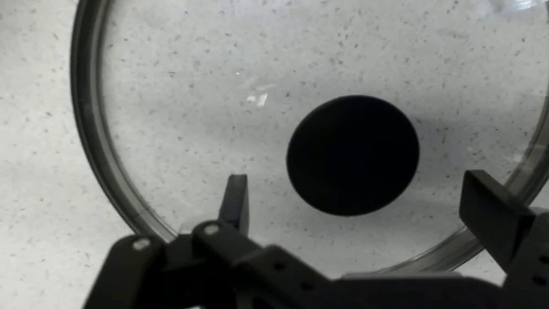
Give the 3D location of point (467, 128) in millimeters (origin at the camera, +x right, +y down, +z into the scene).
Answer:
(118, -16, 243)

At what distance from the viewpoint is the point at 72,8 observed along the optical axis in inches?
8.18

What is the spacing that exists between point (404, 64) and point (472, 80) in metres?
0.043

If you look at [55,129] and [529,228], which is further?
[55,129]

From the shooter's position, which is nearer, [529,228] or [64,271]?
[529,228]

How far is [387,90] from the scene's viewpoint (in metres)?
0.231

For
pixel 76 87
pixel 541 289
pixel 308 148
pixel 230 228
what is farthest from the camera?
pixel 76 87

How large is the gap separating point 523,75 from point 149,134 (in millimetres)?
222

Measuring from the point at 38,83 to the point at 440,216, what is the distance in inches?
10.33

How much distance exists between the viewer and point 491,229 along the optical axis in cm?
13.9

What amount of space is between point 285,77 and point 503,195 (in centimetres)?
13.0

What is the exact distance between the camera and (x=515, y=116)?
9.46 inches

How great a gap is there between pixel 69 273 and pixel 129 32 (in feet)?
0.573

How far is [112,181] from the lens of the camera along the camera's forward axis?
23.8 cm

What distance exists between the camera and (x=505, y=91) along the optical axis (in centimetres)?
23.3

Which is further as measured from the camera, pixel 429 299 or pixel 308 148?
pixel 308 148

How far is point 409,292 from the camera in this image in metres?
0.093

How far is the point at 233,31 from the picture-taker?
0.706 feet

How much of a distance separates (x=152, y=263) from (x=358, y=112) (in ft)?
0.340

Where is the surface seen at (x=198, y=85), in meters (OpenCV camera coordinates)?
(-0.043, -0.039, 0.227)

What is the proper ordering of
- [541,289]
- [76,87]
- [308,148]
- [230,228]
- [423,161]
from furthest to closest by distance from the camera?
[423,161], [76,87], [308,148], [230,228], [541,289]

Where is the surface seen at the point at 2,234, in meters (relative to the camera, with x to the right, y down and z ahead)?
(-0.178, 0.053, 0.265)

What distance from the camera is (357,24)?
0.216 metres
